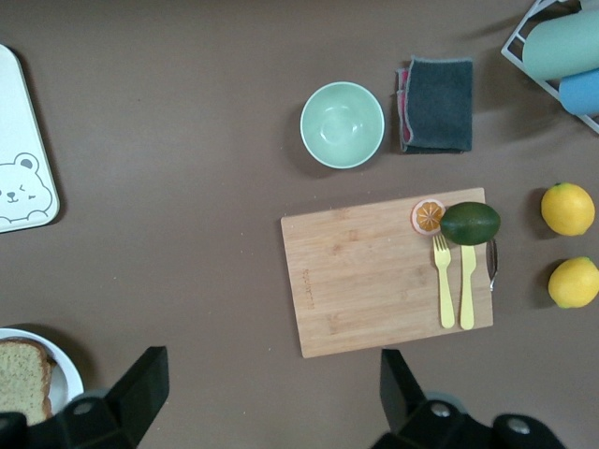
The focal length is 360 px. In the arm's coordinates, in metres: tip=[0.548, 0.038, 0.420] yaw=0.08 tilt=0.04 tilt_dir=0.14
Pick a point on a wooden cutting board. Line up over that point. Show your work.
Wooden cutting board: at (362, 271)
Where the gripper would land: (282, 234)
Offset right in the image ≈ 0.127 m
Offset up in the image ≈ -0.063 m
Image right, in the arm's axes = (cos(yaw), sin(yaw)) = (cos(0.08), sin(0.08)) = (0.997, 0.080)
Image up, in the arm's axes = (-sin(yaw), cos(yaw)) = (-0.080, 0.997)
Move = offset right · image right + offset up · image up = 0.127 · (0.997, 0.080) + (-0.063) · (-0.080, 0.997) = (0.132, -0.053) m
New position = tip + move = (0.548, 0.038) + (0.132, -0.053) = (0.680, -0.015) m
Length of the move = √(0.132² + (-0.053)²) = 0.142 m
Lined up already (within 0.02 m)? 0.142 ≥ 0.02, so no
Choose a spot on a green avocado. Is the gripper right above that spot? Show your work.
Green avocado: at (471, 224)
Where the gripper would land: (282, 234)
Offset right in the image ≈ 0.273 m
Offset up in the image ≈ 0.017 m
Image right, in the arm's axes = (cos(yaw), sin(yaw)) = (cos(0.08), sin(0.08)) = (0.997, 0.080)
Image up, in the arm's axes = (-sin(yaw), cos(yaw)) = (-0.080, 0.997)
Move = offset right · image right + offset up · image up = 0.273 · (0.997, 0.080) + 0.017 · (-0.080, 0.997) = (0.271, 0.039) m
New position = tip + move = (0.548, 0.038) + (0.271, 0.039) = (0.819, 0.077) m
Length of the move = √(0.271² + 0.039²) = 0.274 m
Lined up (within 0.02 m)? 0.274 ≥ 0.02, so no
